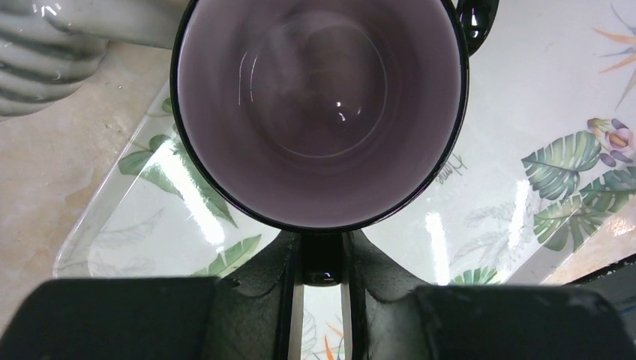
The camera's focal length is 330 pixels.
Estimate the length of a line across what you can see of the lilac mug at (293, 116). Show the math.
Physical size ≈ 8.5 cm
Endpoints: (175, 116), (463, 116)
Size in pixels = 463 − 175 = 288 px
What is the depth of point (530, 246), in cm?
26.7
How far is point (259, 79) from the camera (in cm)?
12.0
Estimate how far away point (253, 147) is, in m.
0.116
